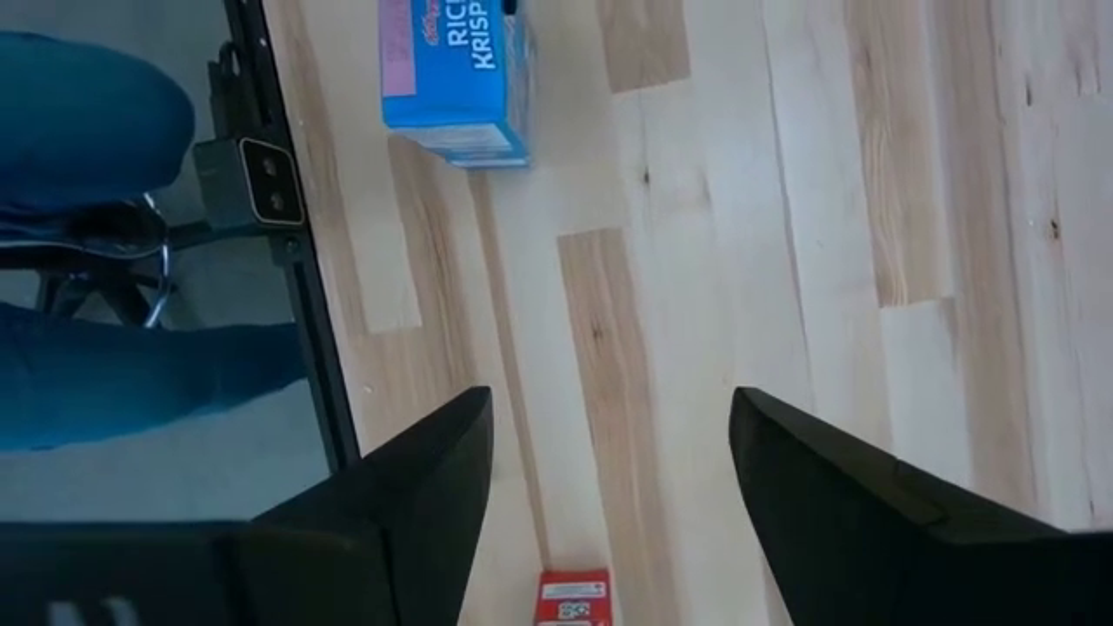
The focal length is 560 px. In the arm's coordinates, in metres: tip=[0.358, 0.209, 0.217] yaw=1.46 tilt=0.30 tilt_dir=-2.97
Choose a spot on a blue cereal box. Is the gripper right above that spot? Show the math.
Blue cereal box: at (454, 42)
Spot straight below the gripper: (614, 323)
Gap right in the image ≈ -0.057 m
Gap up in the image ≈ 0.108 m
Image right, in the arm's axes = (cos(yaw), sin(yaw)) = (cos(1.46), sin(1.46)) = (0.111, 0.994)
Image up, in the arm's axes = (-sin(yaw), cos(yaw)) = (-0.994, 0.111)
Move = gap right × image right + gap up × image up = -0.057 × (0.111, 0.994) + 0.108 × (-0.994, 0.111) = (-0.114, -0.045) m
Target = tip + move = (0.358, 0.209) + (-0.114, -0.045) = (0.244, 0.164) m
Distance to move = √((-0.114)² + (-0.045)²) = 0.123 m
Lined up (within 0.02 m)? 0.123 ≥ 0.02, so no
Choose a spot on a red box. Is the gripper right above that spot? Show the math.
Red box: at (574, 592)
Spot straight below the gripper: (614, 323)
Gap right in the image ≈ -0.021 m
Gap up in the image ≈ -0.156 m
Image right, in the arm's axes = (cos(yaw), sin(yaw)) = (cos(1.46), sin(1.46)) = (0.111, 0.994)
Image up, in the arm's axes = (-sin(yaw), cos(yaw)) = (-0.994, 0.111)
Move = gap right × image right + gap up × image up = -0.021 × (0.111, 0.994) + (-0.156) × (-0.994, 0.111) = (0.153, -0.038) m
Target = tip + move = (0.358, 0.209) + (0.153, -0.038) = (0.511, 0.171) m
Distance to move = √(0.153² + (-0.038)²) = 0.158 m
Lined up (within 0.02 m)? 0.158 ≥ 0.02, so no
